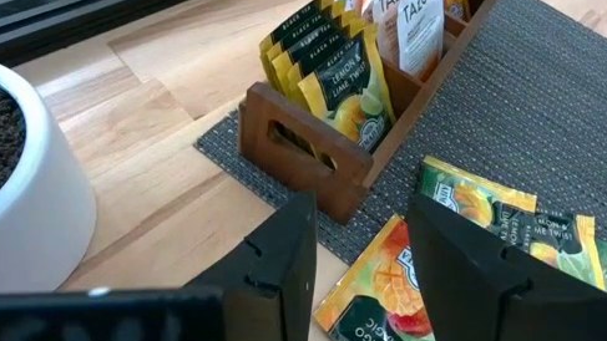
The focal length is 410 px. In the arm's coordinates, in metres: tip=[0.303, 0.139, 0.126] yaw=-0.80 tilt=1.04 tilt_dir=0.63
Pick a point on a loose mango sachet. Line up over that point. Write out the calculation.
Loose mango sachet: at (380, 300)
Spot straight below the gripper: (295, 323)
Gap right in the image ≈ 0.043 m
Gap up in the image ≈ 0.013 m
Image right, in the arm's axes = (cos(yaw), sin(yaw)) = (cos(-0.80), sin(-0.80)) = (0.697, -0.717)
Image up, in the arm's axes = (-sin(yaw), cos(yaw)) = (0.717, 0.697)
Move = gap right × image right + gap up × image up = 0.043 × (0.697, -0.717) + 0.013 × (0.717, 0.697) = (0.039, -0.022) m
New position = tip + move = (0.303, 0.139) + (0.039, -0.022) = (0.342, 0.117) m
Length of the move = √(0.039² + (-0.022)²) = 0.045 m
Lined up already (within 0.02 m)? 0.045 ≥ 0.02, so no
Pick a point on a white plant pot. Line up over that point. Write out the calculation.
White plant pot: at (4, 192)
Spot straight below the gripper: (295, 323)
Gap right in the image ≈ -0.113 m
Gap up in the image ≈ 0.017 m
Image right, in the arm's axes = (cos(yaw), sin(yaw)) = (cos(-0.80), sin(-0.80)) = (0.697, -0.717)
Image up, in the arm's axes = (-sin(yaw), cos(yaw)) = (0.717, 0.697)
Move = gap right × image right + gap up × image up = -0.113 × (0.697, -0.717) + 0.017 × (0.717, 0.697) = (-0.067, 0.093) m
New position = tip + move = (0.303, 0.139) + (-0.067, 0.093) = (0.236, 0.232) m
Length of the move = √((-0.067)² + 0.093²) = 0.115 m
Lined up already (within 0.02 m)? 0.115 ≥ 0.02, so no
